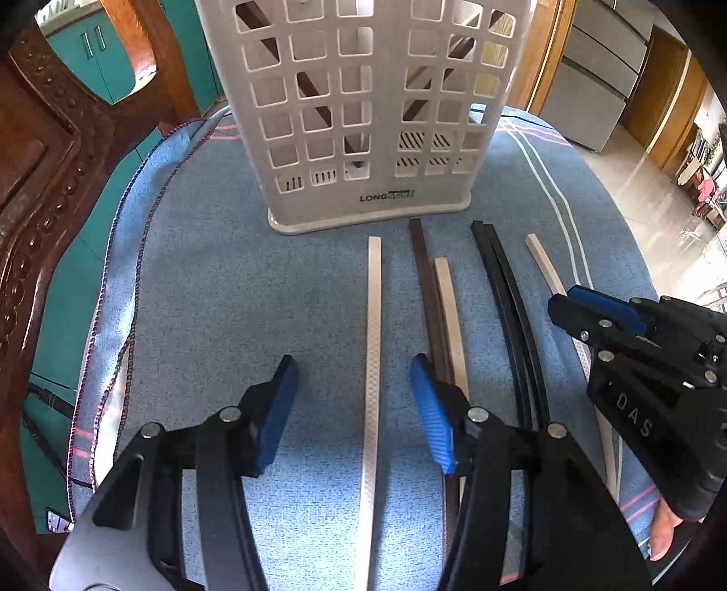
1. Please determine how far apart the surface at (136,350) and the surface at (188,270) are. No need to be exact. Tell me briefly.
Roughly 58 millimeters in a straight line.
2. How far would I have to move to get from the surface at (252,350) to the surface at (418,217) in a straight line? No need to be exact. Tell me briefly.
Roughly 127 millimeters in a straight line.
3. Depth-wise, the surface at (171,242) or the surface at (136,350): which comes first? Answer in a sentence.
The surface at (136,350) is closer.
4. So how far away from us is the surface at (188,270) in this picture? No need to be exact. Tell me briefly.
About 146 millimeters from the camera.
